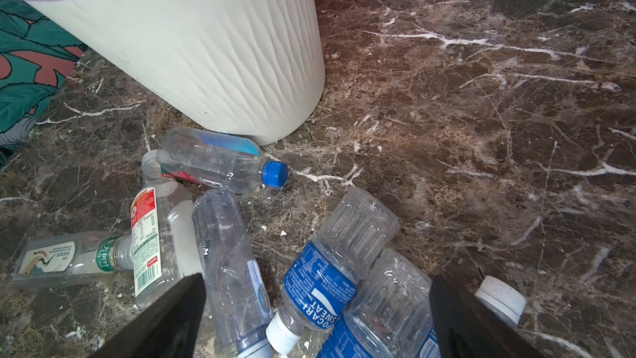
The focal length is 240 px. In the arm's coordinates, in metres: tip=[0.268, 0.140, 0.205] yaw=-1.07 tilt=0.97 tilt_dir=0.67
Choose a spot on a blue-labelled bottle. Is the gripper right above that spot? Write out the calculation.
Blue-labelled bottle: at (324, 276)
Spot straight below the gripper: (350, 288)
Gap right in the image ≈ -0.022 m
Gap up in the image ≈ 0.008 m
Image right, in the arm's axes = (cos(yaw), sin(yaw)) = (cos(-1.07), sin(-1.07)) = (0.480, -0.877)
Image up, in the arm's axes = (-sin(yaw), cos(yaw)) = (0.877, 0.480)
Move = gap right × image right + gap up × image up = -0.022 × (0.480, -0.877) + 0.008 × (0.877, 0.480) = (-0.004, 0.023) m
Target = tip + move = (0.268, 0.140) + (-0.004, 0.023) = (0.264, 0.163) m
Length of the move = √((-0.004)² + 0.023²) = 0.023 m
Lined up (within 0.02 m)? 0.023 ≥ 0.02, so no
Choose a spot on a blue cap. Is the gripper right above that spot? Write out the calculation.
Blue cap: at (274, 176)
Spot straight below the gripper: (350, 288)
Gap right in the image ≈ -0.084 m
Gap up in the image ≈ 0.112 m
Image right, in the arm's axes = (cos(yaw), sin(yaw)) = (cos(-1.07), sin(-1.07)) = (0.480, -0.877)
Image up, in the arm's axes = (-sin(yaw), cos(yaw)) = (0.877, 0.480)
Move = gap right × image right + gap up × image up = -0.084 × (0.480, -0.877) + 0.112 × (0.877, 0.480) = (0.058, 0.127) m
Target = tip + move = (0.268, 0.140) + (0.058, 0.127) = (0.326, 0.267) m
Length of the move = √(0.058² + 0.127²) = 0.140 m
Lined up (within 0.02 m)? 0.140 ≥ 0.02, so no
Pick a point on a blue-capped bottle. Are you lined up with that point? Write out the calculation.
Blue-capped bottle: at (215, 159)
Spot straight below the gripper: (350, 288)
Gap right in the image ≈ -0.158 m
Gap up in the image ≈ 0.133 m
Image right, in the arm's axes = (cos(yaw), sin(yaw)) = (cos(-1.07), sin(-1.07)) = (0.480, -0.877)
Image up, in the arm's axes = (-sin(yaw), cos(yaw)) = (0.877, 0.480)
Move = gap right × image right + gap up × image up = -0.158 × (0.480, -0.877) + 0.133 × (0.877, 0.480) = (0.041, 0.202) m
Target = tip + move = (0.268, 0.140) + (0.041, 0.202) = (0.309, 0.342) m
Length of the move = √(0.041² + 0.202²) = 0.206 m
Lined up (within 0.02 m)? 0.206 ≥ 0.02, so no
